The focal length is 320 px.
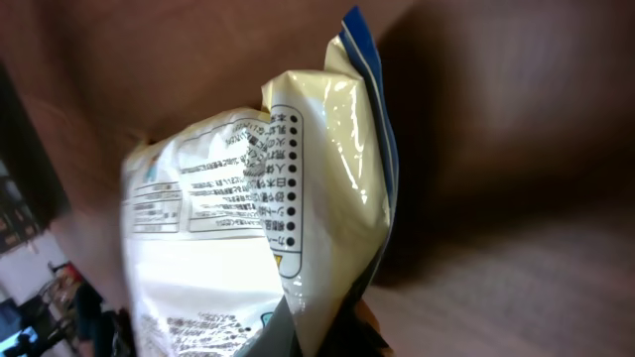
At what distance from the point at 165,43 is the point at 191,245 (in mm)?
97

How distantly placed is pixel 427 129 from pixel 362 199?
0.104 ft

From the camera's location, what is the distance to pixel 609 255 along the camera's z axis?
0.074 m

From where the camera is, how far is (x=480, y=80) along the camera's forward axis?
7.7 centimetres

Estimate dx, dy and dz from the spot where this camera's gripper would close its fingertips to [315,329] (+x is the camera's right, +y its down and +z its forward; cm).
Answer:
(0.0, -0.3, -2.8)

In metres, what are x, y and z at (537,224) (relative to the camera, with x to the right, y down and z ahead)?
(0.057, 0.012, 0.082)

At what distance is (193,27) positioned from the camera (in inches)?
5.33

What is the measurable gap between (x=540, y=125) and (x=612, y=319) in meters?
0.053

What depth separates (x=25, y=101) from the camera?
1.246 feet

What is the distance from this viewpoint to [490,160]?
8.3cm

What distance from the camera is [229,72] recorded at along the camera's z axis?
0.133 m

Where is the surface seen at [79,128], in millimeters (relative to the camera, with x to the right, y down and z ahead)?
(-213, -44, 289)

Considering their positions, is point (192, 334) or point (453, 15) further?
point (192, 334)

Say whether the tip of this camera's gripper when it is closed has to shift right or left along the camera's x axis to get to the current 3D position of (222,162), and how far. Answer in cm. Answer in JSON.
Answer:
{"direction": "left", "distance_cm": 3.5}

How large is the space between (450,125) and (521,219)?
0.031 m

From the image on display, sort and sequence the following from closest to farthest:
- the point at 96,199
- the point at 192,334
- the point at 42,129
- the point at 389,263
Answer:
the point at 389,263
the point at 192,334
the point at 96,199
the point at 42,129

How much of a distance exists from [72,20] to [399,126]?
0.234m

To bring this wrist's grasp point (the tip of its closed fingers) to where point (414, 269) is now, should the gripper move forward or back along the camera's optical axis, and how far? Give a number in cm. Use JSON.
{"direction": "forward", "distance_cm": 1.8}

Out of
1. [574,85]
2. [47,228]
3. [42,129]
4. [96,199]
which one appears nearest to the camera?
[574,85]

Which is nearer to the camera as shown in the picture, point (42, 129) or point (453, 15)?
point (453, 15)

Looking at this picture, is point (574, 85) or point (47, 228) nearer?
point (574, 85)

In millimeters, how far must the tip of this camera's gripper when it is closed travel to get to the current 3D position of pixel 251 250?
42

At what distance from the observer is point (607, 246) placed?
0.243 feet

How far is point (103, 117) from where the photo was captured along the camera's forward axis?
0.792ft

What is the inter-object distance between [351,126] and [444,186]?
3.8 centimetres

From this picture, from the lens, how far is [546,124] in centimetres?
7.2

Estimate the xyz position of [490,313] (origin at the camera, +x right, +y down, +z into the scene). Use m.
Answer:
(0.055, 0.043, 0.100)
